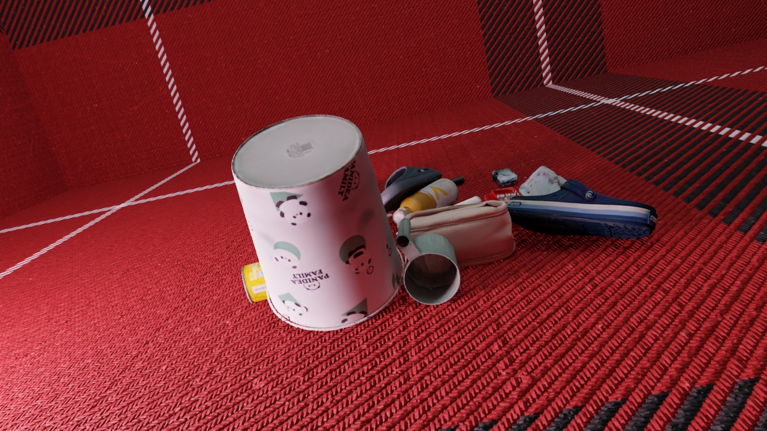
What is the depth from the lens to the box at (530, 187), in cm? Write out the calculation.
Edges: (485, 194), (560, 188)
Real span across the view ~ 15.3 cm
Span in the image = sqrt((560 - 485)**2 + (194 - 188)**2) = 75 px
Focal length ~ 550 px
Depth = focal length * real span / span in the image = 550 * 15.3 / 75 = 112.2 cm
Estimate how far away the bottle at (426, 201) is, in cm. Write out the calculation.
Edges: (392, 214), (458, 189)
Real span across the view ~ 15.3 cm
Span in the image = sqrt((458 - 392)**2 + (214 - 189)**2) = 71 px
Depth = focal length * real span / span in the image = 550 * 15.3 / 71 = 118.5 cm
